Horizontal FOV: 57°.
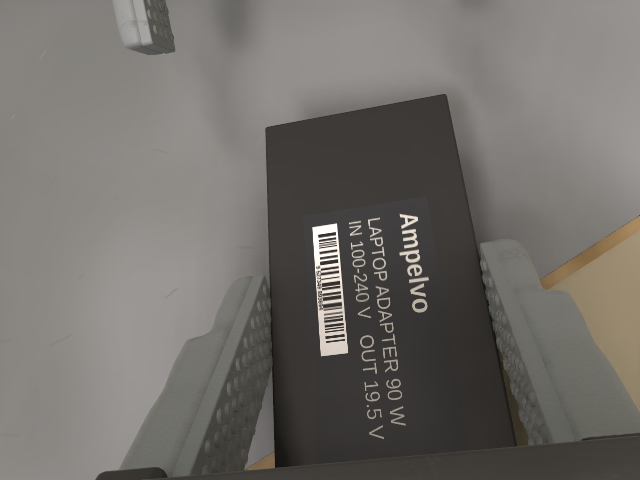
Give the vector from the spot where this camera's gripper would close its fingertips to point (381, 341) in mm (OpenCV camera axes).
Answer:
(1, 12, -12)

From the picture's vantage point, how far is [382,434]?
142mm

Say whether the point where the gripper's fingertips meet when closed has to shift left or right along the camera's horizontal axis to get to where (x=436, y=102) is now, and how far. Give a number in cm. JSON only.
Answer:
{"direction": "right", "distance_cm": 2.0}

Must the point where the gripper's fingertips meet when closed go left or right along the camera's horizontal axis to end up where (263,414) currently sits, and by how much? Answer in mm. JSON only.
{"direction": "left", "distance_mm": 33}

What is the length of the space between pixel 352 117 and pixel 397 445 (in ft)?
0.321

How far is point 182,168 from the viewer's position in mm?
234

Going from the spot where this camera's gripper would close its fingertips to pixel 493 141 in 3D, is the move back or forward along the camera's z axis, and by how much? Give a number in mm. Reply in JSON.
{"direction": "forward", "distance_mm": 46}

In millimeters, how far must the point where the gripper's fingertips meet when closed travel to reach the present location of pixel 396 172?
35

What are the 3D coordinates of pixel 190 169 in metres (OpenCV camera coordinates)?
(-0.051, -0.028, 0.233)

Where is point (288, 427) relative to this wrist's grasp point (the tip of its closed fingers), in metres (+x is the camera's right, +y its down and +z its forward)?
(-0.023, 0.033, -0.016)

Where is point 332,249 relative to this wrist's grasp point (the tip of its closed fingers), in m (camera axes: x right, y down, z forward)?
(-0.012, -0.011, 0.002)

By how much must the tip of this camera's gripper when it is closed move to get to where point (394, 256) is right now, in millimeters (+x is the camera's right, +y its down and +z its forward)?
(5, -9, -3)

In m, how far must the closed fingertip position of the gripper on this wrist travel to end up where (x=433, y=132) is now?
0.051

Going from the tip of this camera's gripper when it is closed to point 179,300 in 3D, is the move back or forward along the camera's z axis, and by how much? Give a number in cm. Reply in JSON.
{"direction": "forward", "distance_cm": 4.6}

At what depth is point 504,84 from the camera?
0.219 meters

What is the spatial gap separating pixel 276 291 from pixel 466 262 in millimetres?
52

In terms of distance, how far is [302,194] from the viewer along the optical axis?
0.576ft

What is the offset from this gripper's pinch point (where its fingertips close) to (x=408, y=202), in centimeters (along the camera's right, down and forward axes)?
(1.0, -2.4, 0.3)

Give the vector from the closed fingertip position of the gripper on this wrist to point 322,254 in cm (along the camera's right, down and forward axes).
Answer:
(-1.5, -1.0, 0.2)
